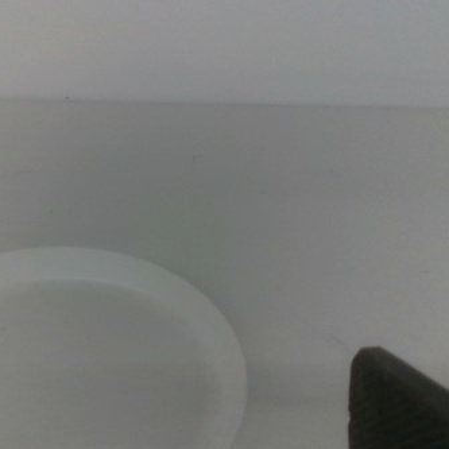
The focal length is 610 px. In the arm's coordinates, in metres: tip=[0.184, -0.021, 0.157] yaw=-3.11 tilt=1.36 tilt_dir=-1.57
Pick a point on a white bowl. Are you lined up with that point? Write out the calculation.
White bowl: at (42, 364)
Where the gripper would land if it went straight down: below the image
Error right in the image ≈ -0.046 m
Error up in the image ≈ 0.154 m
Image right, in the arm's axes = (cos(yaw), sin(yaw)) = (cos(-3.11), sin(-3.11)) = (-1.000, -0.032)
Image up, in the arm's axes = (-sin(yaw), cos(yaw)) = (0.032, -1.000)
Move = error right * image right + error up * image up = -0.046 * (-1.000, -0.032) + 0.154 * (0.032, -1.000) = (0.051, -0.153) m
Target = tip + move = (0.184, -0.021) + (0.051, -0.153) = (0.235, -0.174) m
Length of the move = sqrt(0.051^2 + (-0.153)^2) = 0.161 m
Lined up (within 0.02 m)? 0.161 >= 0.02, so no
